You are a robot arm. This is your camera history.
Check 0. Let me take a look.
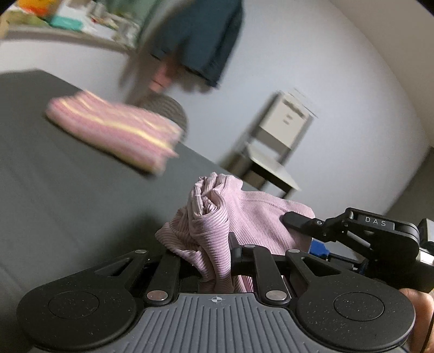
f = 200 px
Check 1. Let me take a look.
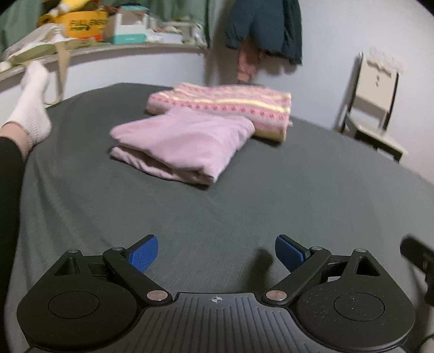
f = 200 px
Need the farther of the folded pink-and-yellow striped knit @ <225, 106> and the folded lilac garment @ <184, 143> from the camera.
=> The folded pink-and-yellow striped knit
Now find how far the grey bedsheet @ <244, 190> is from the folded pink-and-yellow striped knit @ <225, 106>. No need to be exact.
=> 0.2 m
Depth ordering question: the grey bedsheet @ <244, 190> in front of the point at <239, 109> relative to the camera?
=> Yes
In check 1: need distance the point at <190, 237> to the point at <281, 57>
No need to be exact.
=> 1.4 m
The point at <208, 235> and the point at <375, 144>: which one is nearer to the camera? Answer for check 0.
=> The point at <208, 235>
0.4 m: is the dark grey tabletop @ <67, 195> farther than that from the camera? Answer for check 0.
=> No
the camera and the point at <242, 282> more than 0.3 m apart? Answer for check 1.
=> No
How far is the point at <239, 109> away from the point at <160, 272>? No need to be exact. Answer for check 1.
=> 0.3 m
